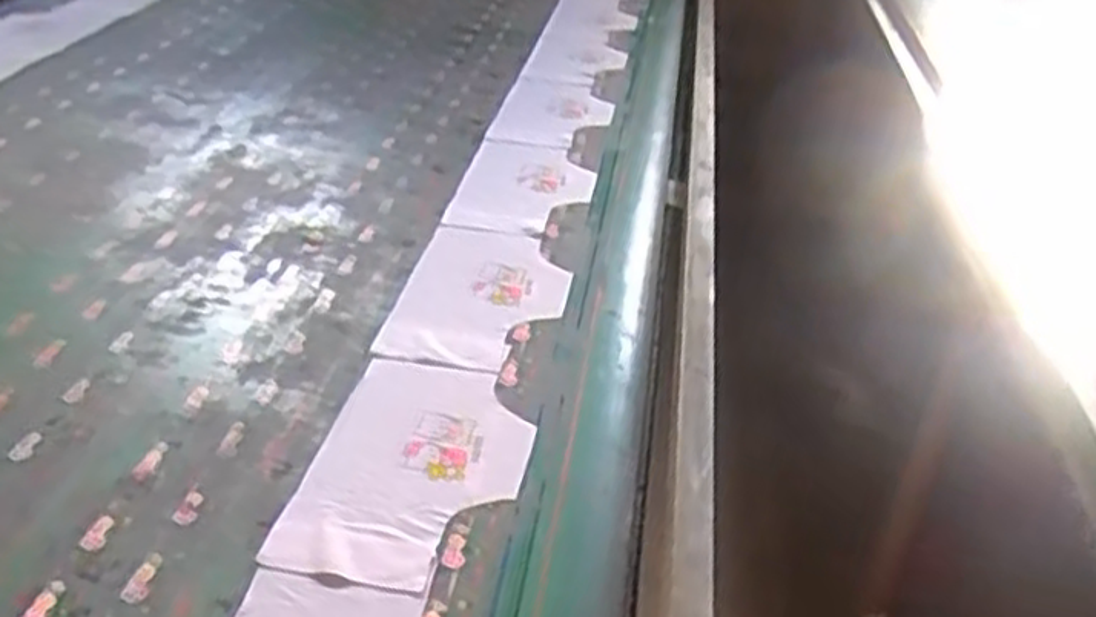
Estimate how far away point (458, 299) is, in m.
1.049
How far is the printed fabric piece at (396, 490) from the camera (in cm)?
81.4
